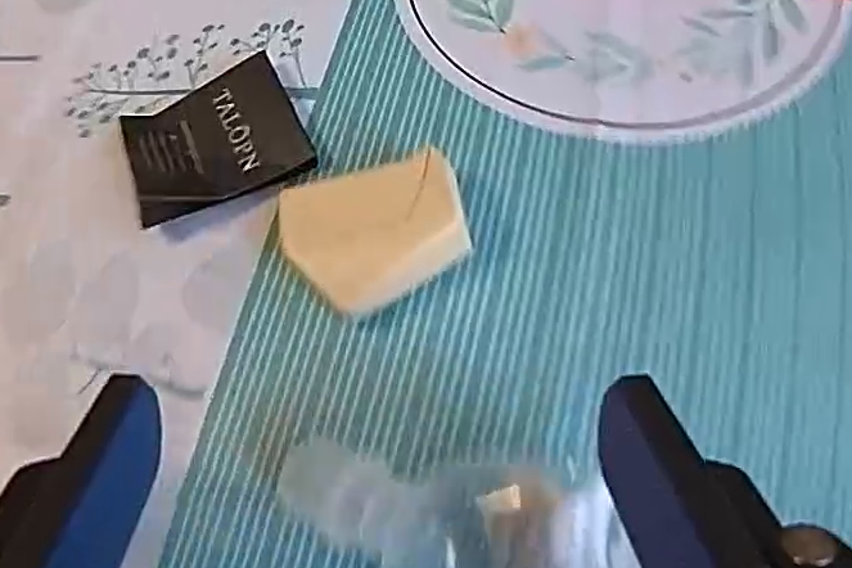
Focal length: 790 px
Is the black packet's width bigger than 9.3 centimetres? Yes or no?
Answer: no
Where in the image do you see the cream wedge, and how far from the camera (in cm)?
Answer: [378, 243], 24.8 centimetres
